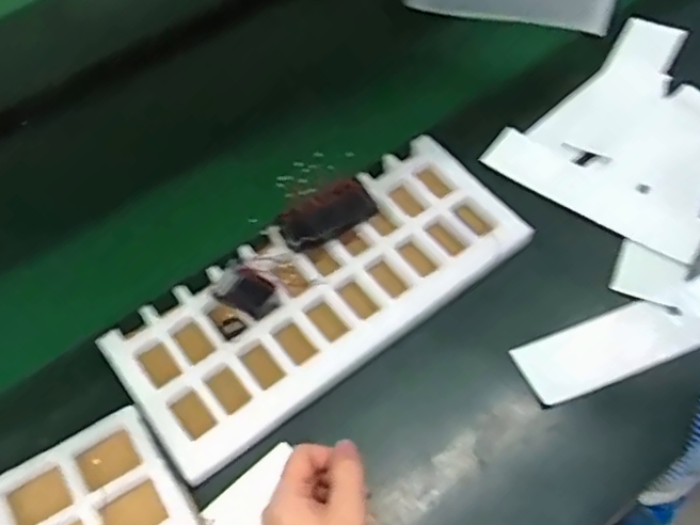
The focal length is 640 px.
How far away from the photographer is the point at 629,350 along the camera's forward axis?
1.804 ft

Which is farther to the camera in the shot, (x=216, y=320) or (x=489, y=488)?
(x=216, y=320)

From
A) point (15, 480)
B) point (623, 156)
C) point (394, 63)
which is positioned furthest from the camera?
point (394, 63)

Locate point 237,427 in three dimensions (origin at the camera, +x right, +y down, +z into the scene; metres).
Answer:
(-0.091, 0.134, 0.507)

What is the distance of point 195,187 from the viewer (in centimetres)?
75.2

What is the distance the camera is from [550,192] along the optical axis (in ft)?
2.166

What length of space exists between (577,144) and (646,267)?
148 mm

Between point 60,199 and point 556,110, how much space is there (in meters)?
0.551

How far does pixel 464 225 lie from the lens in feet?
1.987

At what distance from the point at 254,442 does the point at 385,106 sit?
0.431m

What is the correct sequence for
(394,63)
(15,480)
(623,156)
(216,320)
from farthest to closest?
1. (394,63)
2. (623,156)
3. (216,320)
4. (15,480)

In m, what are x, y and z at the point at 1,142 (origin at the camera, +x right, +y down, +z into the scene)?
(-0.388, -0.133, 0.709)

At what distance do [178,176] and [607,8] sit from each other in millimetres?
474

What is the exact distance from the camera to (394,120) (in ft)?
2.525

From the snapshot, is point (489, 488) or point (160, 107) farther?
point (160, 107)

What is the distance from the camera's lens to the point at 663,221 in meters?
0.631

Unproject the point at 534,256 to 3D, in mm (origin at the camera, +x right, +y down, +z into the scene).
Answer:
(172, -4, 614)

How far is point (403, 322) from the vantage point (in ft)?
1.860

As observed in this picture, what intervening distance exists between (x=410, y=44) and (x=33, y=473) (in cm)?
58.5

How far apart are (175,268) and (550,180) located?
430 mm

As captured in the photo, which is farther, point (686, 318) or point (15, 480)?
point (686, 318)

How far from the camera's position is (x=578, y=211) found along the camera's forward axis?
0.643 metres

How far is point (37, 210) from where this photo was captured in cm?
71.4
